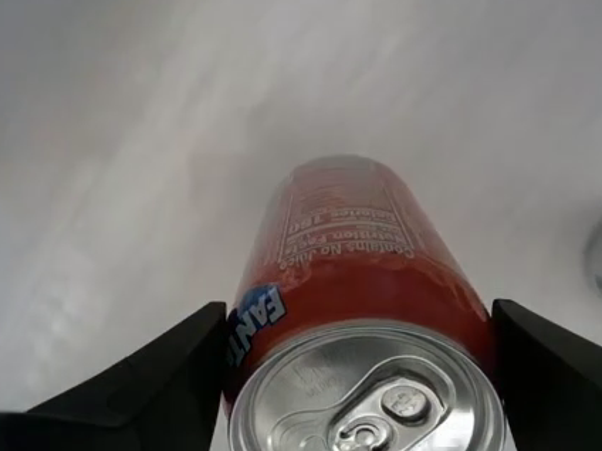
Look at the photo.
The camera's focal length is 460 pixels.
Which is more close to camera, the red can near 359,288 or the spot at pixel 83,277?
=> The red can near 359,288.
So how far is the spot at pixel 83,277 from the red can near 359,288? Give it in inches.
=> Approx. 8.2 inches.
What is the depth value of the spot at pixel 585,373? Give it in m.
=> Approx. 0.068 metres.
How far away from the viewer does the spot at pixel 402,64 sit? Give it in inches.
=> Approx. 9.2 inches.
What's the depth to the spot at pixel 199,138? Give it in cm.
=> Approx. 23.5 centimetres.
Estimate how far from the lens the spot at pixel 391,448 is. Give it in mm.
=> Approx. 84 millimetres.
